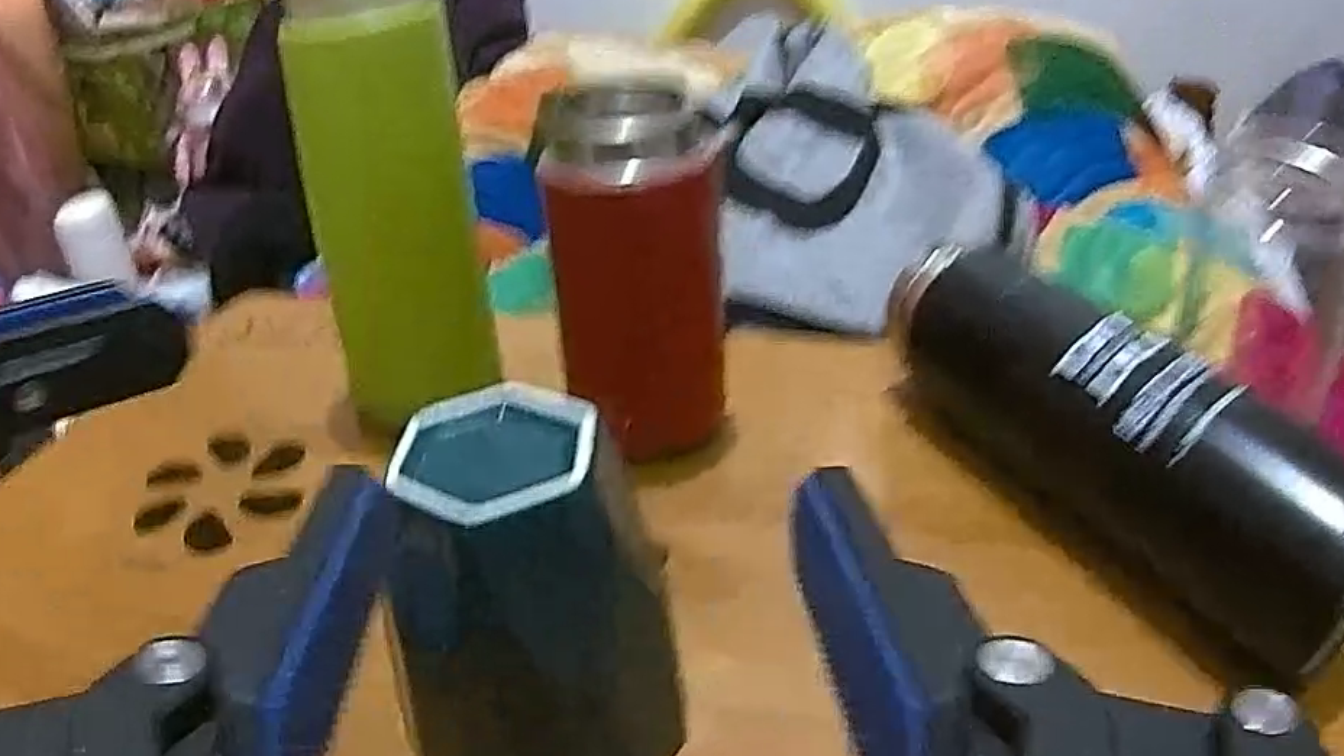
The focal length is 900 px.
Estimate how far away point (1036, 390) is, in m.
0.253
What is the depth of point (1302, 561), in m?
0.161
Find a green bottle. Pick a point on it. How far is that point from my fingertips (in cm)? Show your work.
Where the fingertips would meet: at (588, 515), depth ≈ 12.9 cm
Green bottle: at (364, 35), depth ≈ 28.8 cm
Forward = object depth - fingertip depth = 28.8 - 12.9 = 15.9 cm
Right of the fingertips ≈ -7.4 cm
Down from the fingertips ≈ -11.5 cm
Total distance = √(forward² + right² + down²) = √(15.9² + (-7.4)² + (-11.5)²) = 21.0 cm
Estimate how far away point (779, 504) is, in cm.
28.7
